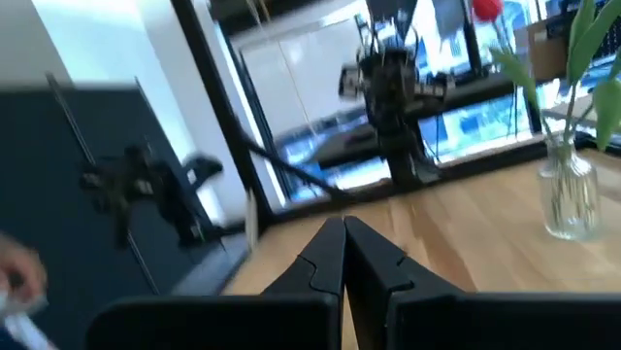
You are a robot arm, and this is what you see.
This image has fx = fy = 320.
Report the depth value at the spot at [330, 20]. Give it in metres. Maybe 3.262 m.
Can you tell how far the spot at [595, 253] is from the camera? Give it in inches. The spot at [595, 253] sits about 14.5 in away.
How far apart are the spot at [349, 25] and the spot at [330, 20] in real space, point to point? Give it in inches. Around 8.3 in.
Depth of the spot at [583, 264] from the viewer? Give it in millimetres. Approximately 355 mm.
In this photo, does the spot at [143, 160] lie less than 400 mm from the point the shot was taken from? no
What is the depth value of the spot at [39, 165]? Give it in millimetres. About 1847 mm from the camera.
